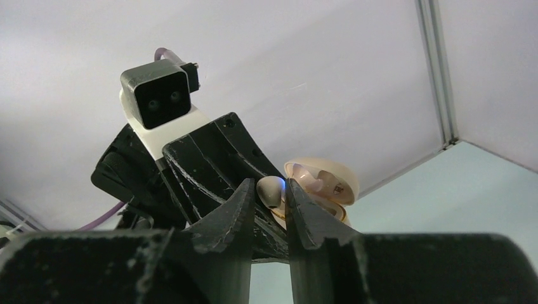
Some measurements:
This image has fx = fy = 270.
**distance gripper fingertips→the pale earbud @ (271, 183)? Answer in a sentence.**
The distance separating the pale earbud @ (271, 183) from the fingertips is 0.7 centimetres.

